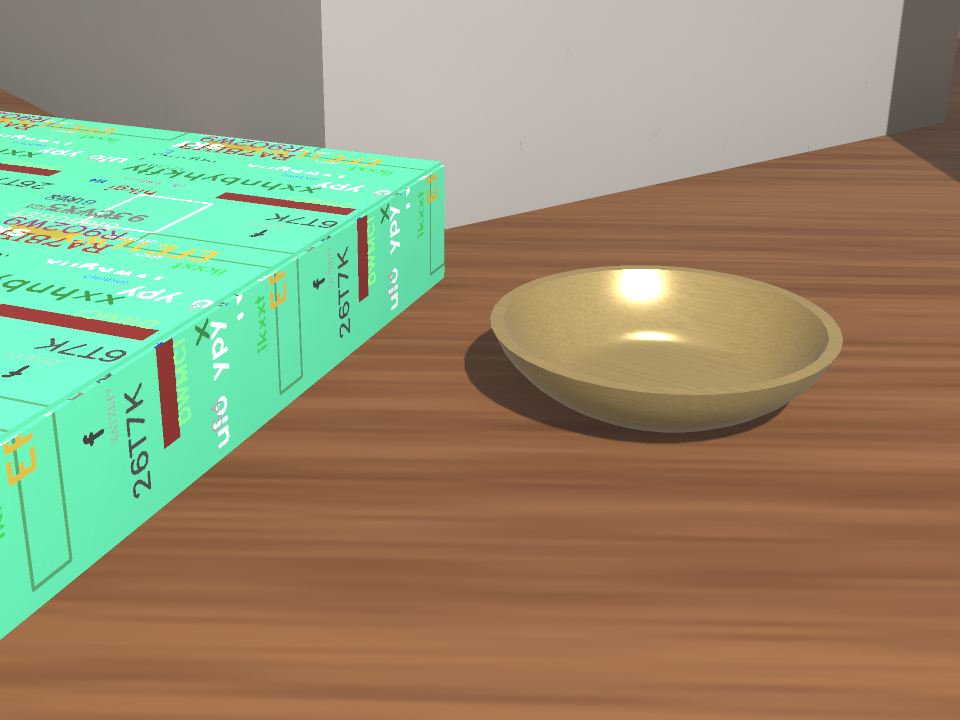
Q1. Looking at this photo, what's the depth of the spot at (534,67)?
A1. Estimated at 427 millimeters.

Q2. Along the viewing direction, how far away is the bowl at pixel (665,344)?
A2. Depth: 331 millimeters.

Q3. What's the depth of the spot at (406,91) in this frame?
A3. Somewhere near 401 millimeters.

Q4. How far away from the viewer does the spot at (497,366) sit?
A4. About 328 millimeters.

Q5. Estimate depth: the spot at (493,476).
A5. Roughly 276 millimeters.

